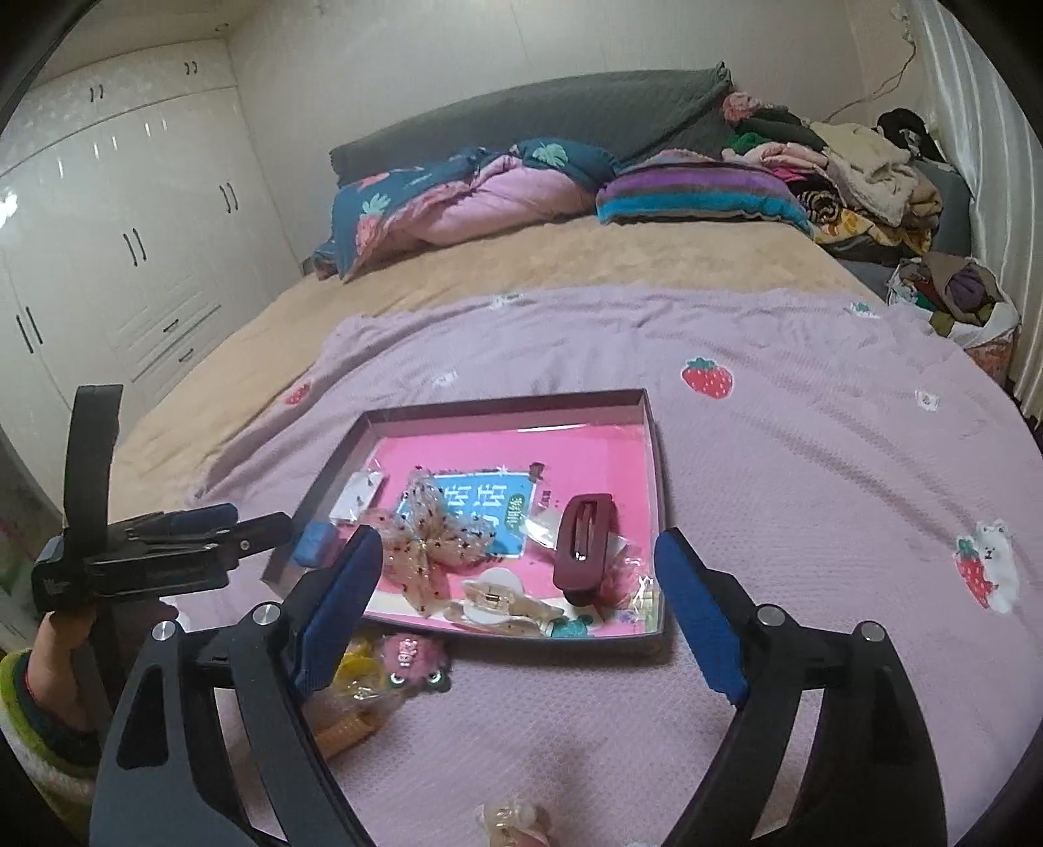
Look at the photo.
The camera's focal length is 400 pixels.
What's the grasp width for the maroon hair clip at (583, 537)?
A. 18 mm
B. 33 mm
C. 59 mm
B
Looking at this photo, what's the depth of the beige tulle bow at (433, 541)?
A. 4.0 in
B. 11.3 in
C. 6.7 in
B
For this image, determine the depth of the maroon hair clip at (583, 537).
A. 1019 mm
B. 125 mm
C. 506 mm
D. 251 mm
D
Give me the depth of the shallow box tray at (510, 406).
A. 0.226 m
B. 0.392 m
B
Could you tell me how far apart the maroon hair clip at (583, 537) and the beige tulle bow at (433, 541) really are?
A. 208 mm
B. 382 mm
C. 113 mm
C
